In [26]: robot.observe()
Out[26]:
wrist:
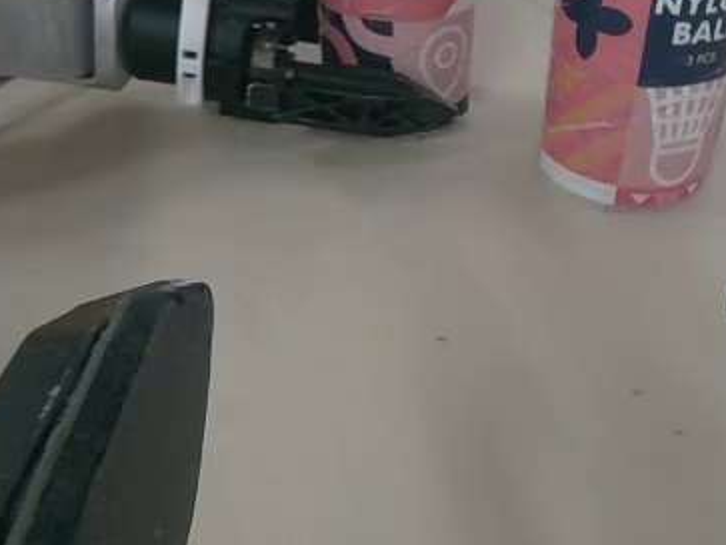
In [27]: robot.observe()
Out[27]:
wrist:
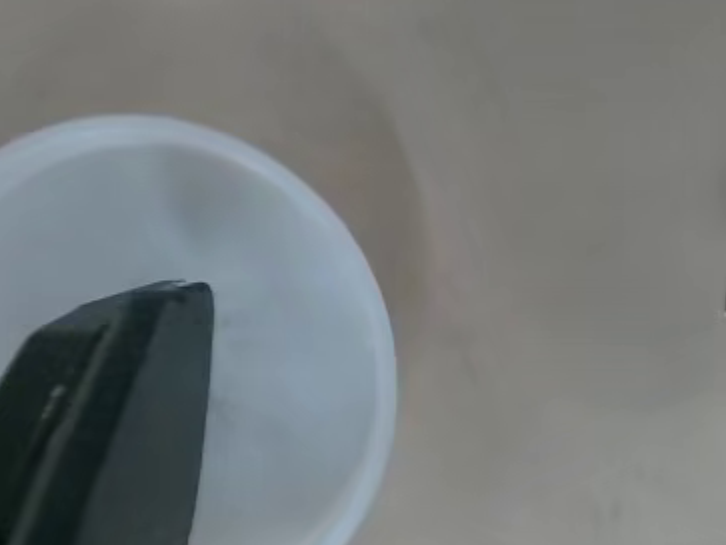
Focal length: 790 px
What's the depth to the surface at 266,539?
10.8 cm
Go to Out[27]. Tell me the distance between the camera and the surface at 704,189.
10.6 cm
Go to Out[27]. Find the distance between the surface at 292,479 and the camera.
10.8 cm
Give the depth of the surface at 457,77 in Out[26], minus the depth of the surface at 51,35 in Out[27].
22.7 cm
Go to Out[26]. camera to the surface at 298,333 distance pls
24.6 cm
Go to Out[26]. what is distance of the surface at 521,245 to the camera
27.4 cm
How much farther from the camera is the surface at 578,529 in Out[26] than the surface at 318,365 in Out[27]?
8.0 cm
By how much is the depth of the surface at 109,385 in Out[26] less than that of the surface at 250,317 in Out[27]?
3.9 cm
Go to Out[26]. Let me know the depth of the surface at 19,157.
33.7 cm
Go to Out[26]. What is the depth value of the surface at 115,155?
33.5 cm
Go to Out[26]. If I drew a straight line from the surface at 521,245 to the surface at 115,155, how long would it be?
17.6 cm
